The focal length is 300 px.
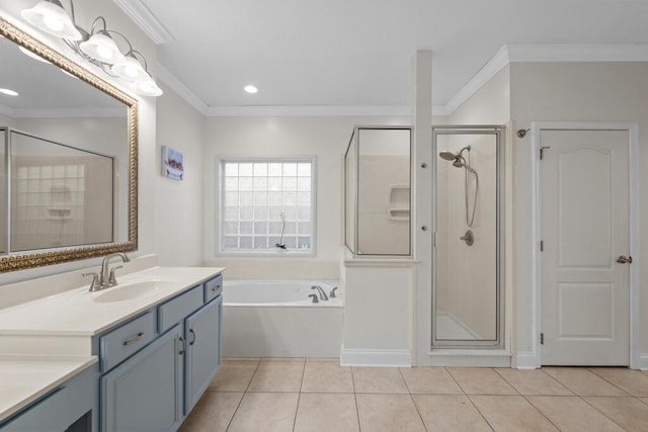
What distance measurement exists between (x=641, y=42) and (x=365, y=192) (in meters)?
2.53

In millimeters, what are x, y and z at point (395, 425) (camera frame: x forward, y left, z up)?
(1861, -438, -1285)

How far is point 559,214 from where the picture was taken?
2557 mm

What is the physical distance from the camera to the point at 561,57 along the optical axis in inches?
100.0

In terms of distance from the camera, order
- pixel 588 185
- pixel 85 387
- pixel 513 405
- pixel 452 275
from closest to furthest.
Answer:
1. pixel 85 387
2. pixel 513 405
3. pixel 588 185
4. pixel 452 275

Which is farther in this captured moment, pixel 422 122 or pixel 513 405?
pixel 422 122

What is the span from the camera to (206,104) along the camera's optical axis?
12.3 ft

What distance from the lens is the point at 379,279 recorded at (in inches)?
103

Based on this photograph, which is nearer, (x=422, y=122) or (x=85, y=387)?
(x=85, y=387)

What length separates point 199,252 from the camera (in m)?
3.77

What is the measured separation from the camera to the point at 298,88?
331 centimetres

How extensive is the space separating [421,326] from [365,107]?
104 inches

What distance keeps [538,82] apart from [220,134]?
3.41m

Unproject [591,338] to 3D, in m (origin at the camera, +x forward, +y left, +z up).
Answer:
(2.54, -2.24, -1.02)

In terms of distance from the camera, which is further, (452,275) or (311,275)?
(311,275)

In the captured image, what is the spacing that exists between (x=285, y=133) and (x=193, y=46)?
1.54 meters

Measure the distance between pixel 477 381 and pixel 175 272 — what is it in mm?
2419

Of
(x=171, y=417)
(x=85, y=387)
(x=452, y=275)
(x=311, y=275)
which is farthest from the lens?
(x=311, y=275)

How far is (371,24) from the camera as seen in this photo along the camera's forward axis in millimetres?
2246

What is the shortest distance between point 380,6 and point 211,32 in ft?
4.18

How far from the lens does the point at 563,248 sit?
255 cm

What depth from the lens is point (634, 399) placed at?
6.98 ft

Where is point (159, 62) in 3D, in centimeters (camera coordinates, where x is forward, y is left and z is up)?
(279, 151, 141)
